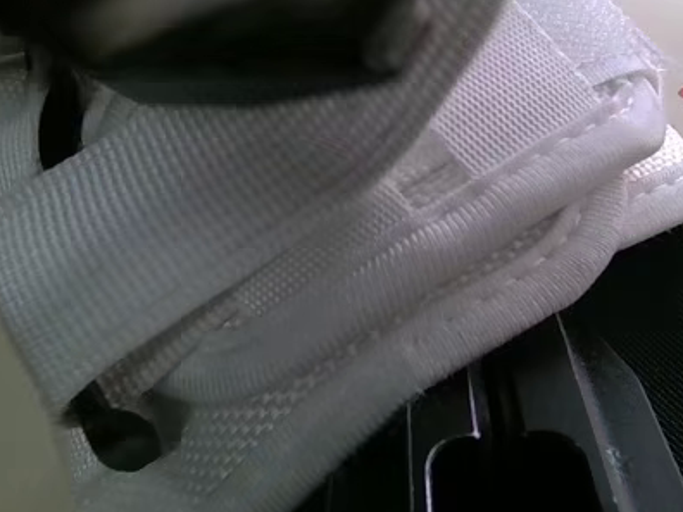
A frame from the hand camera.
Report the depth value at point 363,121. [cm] roughly 6.3 centimeters
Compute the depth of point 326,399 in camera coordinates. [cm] roughly 6.5 centimeters
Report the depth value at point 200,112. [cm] roughly 6.8 centimeters
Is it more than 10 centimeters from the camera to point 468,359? no
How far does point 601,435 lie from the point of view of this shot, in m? roughly 0.059 meters
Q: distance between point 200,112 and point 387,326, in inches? roughly 1.1 inches
